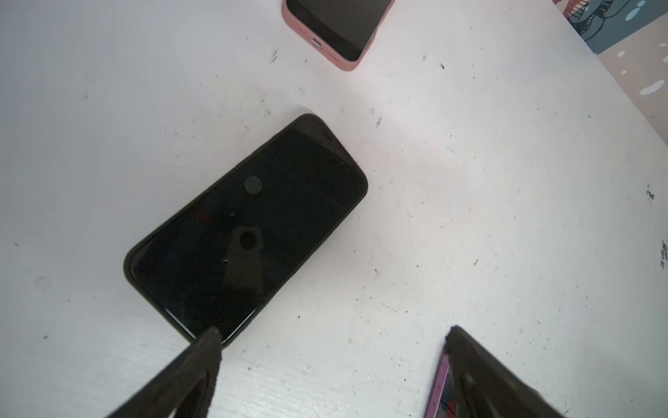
Q1. With the gripper opened to 10 cm, will the phone at [216, 260] fit between the fingers?
A1. Yes.

Q2. Camera-to-phone at [216, 260] range in centimetres? Digits only.
A2. 14.1

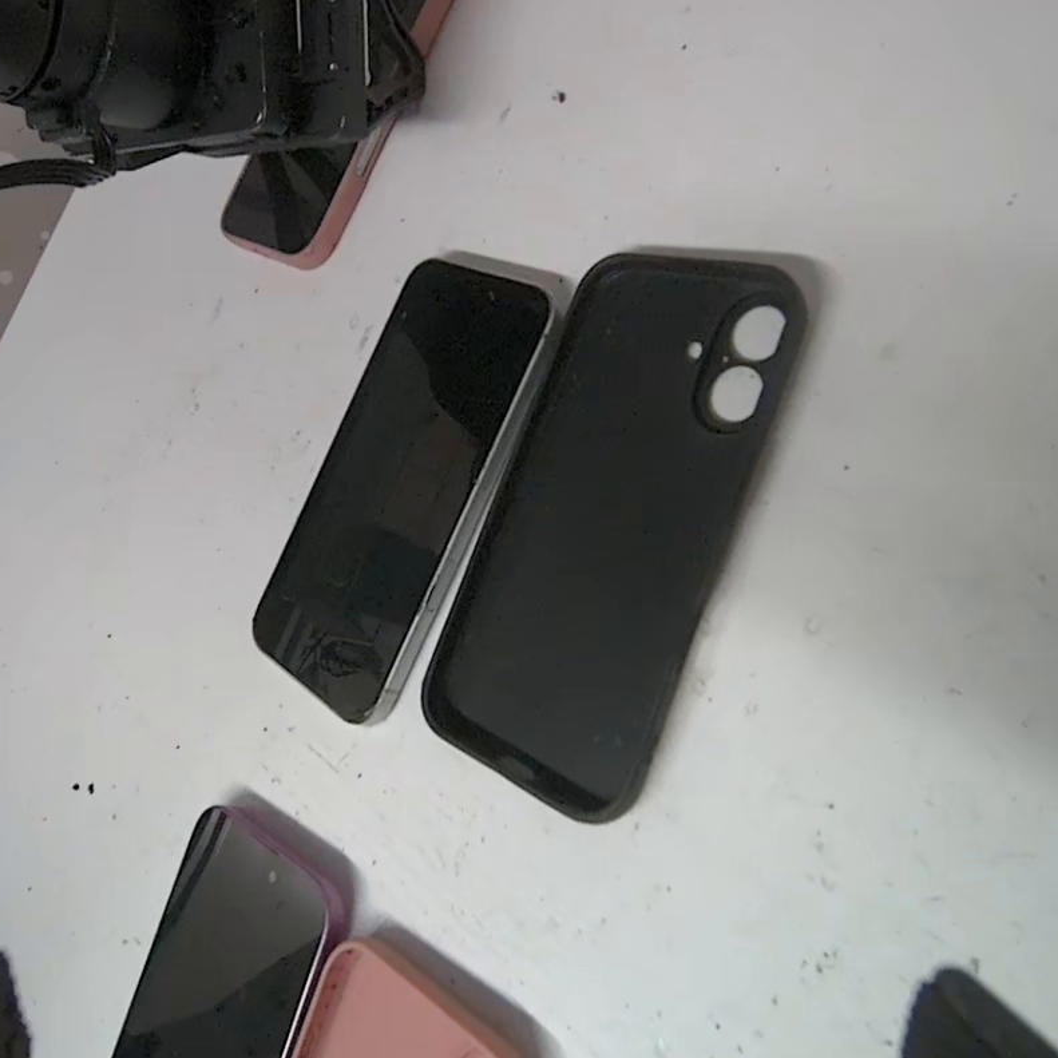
Q3. Camera-to-black phone case at [599, 555] range in centimetres? Digits only.
A3. 26.1

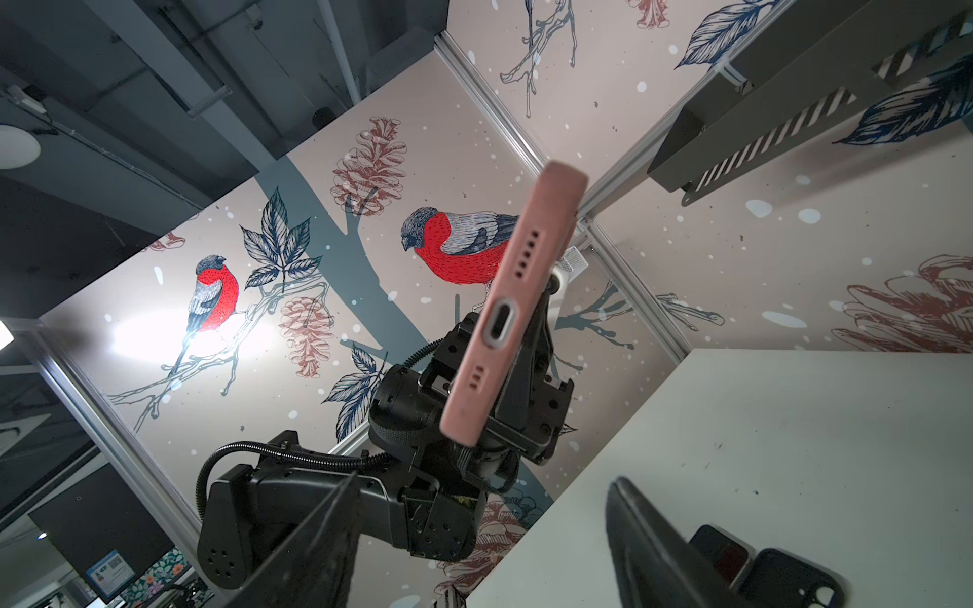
Q4. Camera-to-black phone case at [782, 583] range in centimetres? Digits only.
A4. 34.2

